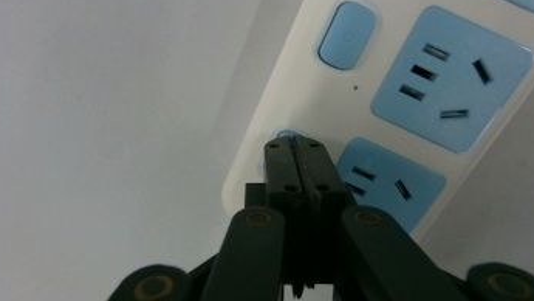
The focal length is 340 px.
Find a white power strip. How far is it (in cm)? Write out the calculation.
Position in the image: (438, 19)
Endpoints: (289, 31), (504, 125)
Size in pixels = √((504 - 289)² + (125 - 31)²) = 235 px
Physical size ≈ 7.0 cm
Depth = focal length × physical size / size in pixels = 340 × 7.0 / 235 = 10.1 cm
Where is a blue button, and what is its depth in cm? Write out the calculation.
Position in the image: (350, 30)
Endpoints: (332, 65), (361, 6)
Size in pixels = √((361 - 332)² + (65 - 6)²) = 66 px
Physical size ≈ 1.8 cm
Depth = focal length × physical size / size in pixels = 340 × 1.8 / 66 = 9.3 cm
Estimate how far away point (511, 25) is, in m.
0.090
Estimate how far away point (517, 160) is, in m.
0.131
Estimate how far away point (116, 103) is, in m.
0.147
